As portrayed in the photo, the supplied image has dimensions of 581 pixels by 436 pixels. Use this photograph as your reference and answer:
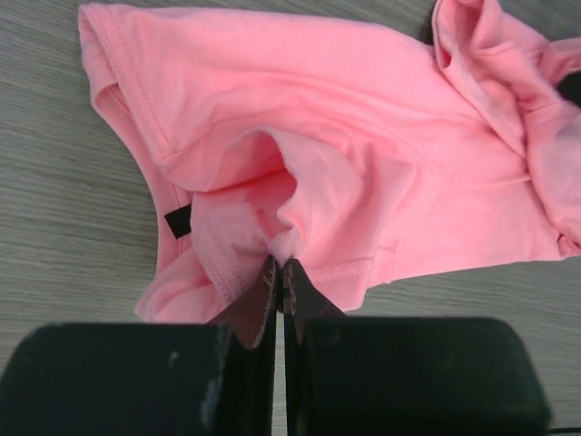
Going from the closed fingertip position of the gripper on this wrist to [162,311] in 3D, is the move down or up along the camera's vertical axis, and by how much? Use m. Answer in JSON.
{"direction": "down", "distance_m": 0.027}

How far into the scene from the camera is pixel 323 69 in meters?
0.213

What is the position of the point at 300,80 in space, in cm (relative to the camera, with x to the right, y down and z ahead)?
(0.5, -8.3, 21.1)

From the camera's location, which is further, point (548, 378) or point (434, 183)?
point (548, 378)

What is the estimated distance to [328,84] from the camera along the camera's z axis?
217 millimetres

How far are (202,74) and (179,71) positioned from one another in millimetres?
12

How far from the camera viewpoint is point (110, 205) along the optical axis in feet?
0.658

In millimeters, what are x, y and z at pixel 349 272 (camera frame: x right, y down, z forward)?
(33, 29, 202)

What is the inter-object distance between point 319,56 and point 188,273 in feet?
0.475

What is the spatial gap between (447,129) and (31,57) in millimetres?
259

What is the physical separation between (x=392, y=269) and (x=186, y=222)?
0.159 meters

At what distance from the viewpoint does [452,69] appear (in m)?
0.240

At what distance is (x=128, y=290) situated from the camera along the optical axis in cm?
21.1

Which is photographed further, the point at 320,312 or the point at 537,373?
the point at 537,373

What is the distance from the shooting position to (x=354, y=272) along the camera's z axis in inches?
7.95

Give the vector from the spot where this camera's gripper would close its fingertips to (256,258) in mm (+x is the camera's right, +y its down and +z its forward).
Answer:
(-12, -1, 8)

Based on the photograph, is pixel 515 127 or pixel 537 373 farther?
pixel 537 373

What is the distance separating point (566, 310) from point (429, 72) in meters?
0.303

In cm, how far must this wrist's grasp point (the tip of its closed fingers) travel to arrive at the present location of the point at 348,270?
6.4

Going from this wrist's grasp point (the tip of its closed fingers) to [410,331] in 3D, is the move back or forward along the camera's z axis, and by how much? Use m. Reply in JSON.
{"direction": "back", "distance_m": 0.116}

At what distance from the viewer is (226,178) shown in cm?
20.0

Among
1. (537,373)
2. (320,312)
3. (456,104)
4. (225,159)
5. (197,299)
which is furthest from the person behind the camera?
(537,373)

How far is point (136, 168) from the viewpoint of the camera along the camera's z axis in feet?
0.664

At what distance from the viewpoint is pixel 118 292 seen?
0.687ft

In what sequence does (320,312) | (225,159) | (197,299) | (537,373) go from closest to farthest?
1. (320,312)
2. (197,299)
3. (225,159)
4. (537,373)

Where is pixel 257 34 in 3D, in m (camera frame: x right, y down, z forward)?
(-0.019, -0.102, 0.194)
